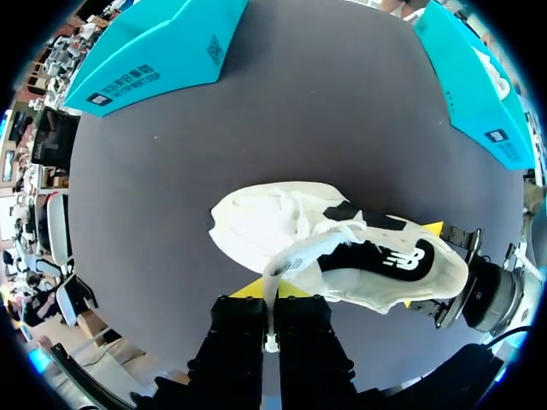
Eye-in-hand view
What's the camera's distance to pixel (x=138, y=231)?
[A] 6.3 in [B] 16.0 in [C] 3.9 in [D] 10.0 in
[D]
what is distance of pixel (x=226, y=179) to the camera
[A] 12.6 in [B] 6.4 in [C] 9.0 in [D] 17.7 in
[C]
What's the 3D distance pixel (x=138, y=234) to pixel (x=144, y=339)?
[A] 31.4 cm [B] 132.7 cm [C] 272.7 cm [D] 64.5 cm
[A]
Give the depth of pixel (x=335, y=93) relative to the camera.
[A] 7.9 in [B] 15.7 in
[A]
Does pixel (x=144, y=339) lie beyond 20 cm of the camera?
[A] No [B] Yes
[B]
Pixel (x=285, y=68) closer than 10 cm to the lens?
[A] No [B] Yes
[A]
